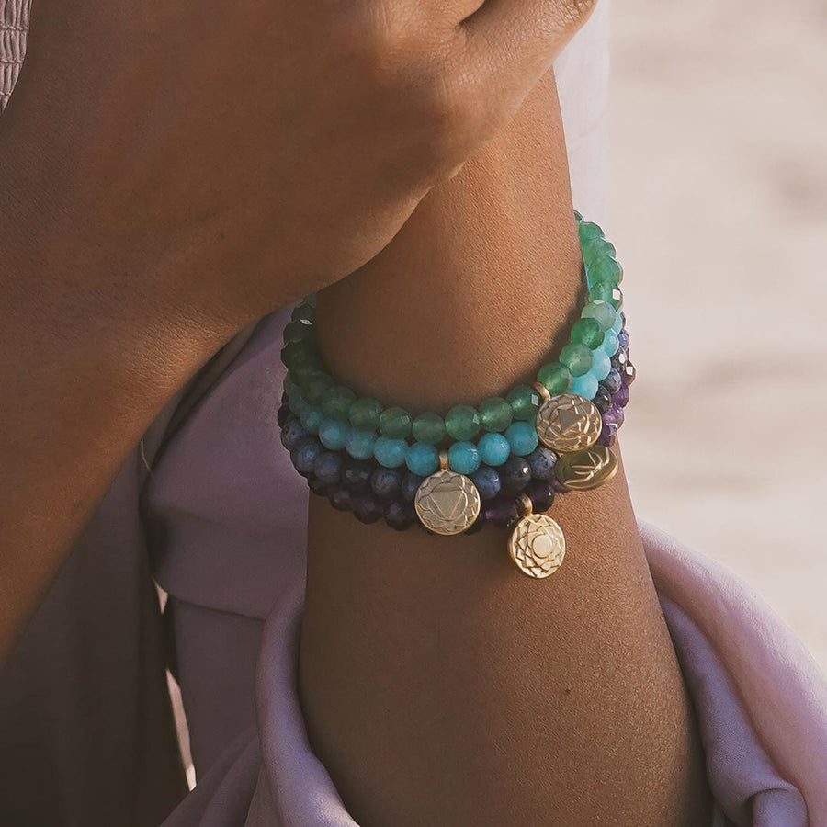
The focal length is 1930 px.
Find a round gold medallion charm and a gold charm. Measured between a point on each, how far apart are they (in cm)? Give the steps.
Round gold medallion charm: at (447, 503), depth ≈ 36.9 cm
Gold charm: at (586, 468), depth ≈ 37.2 cm
Gap across the image ≈ 2.8 cm
Depth gap = 37.2 − 36.9 = 0.3 cm
Total distance = √(gap across the image² + depth gap²) = √(2.8² + 0.3²) = 2.8 cm
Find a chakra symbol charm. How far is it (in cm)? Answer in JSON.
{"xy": [568, 423], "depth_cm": 37.0}
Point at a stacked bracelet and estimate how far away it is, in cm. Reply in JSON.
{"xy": [469, 437], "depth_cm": 37.2}
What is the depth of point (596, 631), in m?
0.389
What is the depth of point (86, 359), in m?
0.346
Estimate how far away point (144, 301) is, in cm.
34.2
